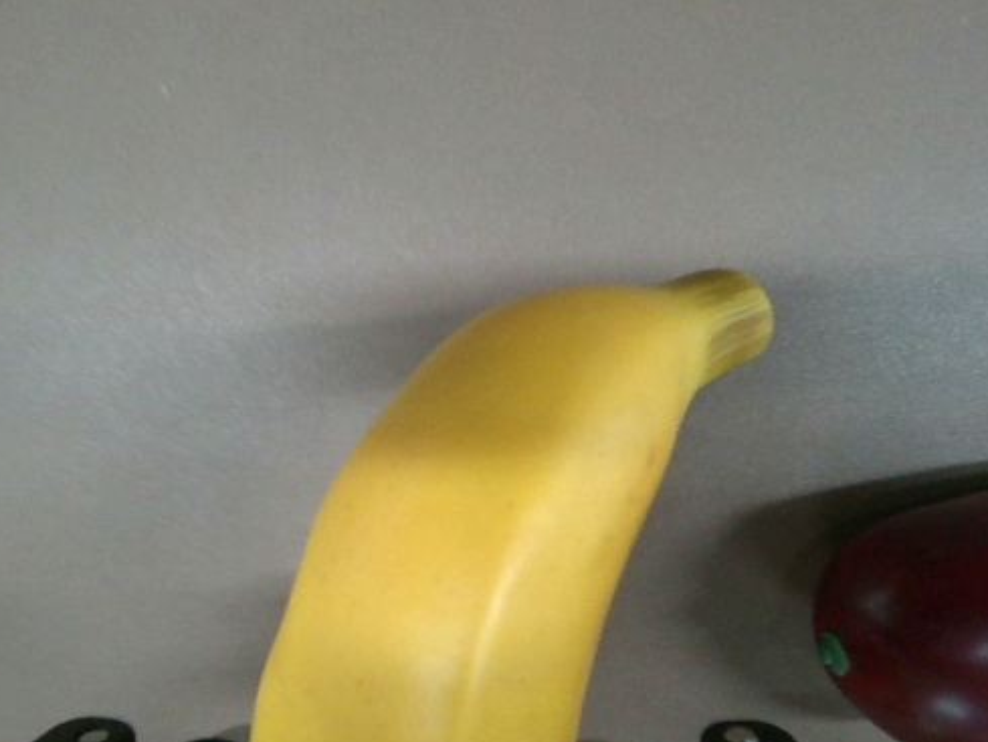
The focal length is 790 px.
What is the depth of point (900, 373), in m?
0.20
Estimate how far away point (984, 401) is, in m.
0.20
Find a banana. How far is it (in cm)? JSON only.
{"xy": [415, 728], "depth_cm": 9.3}
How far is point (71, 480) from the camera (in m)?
0.21
